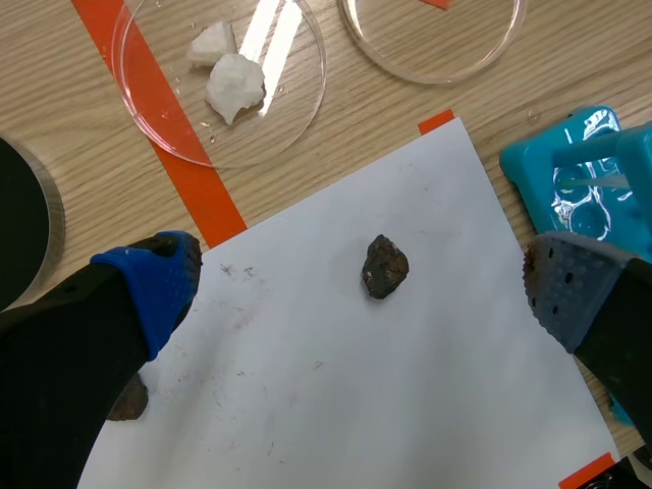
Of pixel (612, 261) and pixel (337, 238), pixel (337, 238) is lower.
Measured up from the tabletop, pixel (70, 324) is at 12.1 centimetres.
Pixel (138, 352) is 10.1 centimetres above the tabletop.
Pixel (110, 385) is 11.0 centimetres above the tabletop.
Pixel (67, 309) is 12.1 centimetres above the tabletop.
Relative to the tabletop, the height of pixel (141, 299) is 10.3 centimetres.
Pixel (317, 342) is 0.0 centimetres above the tabletop.
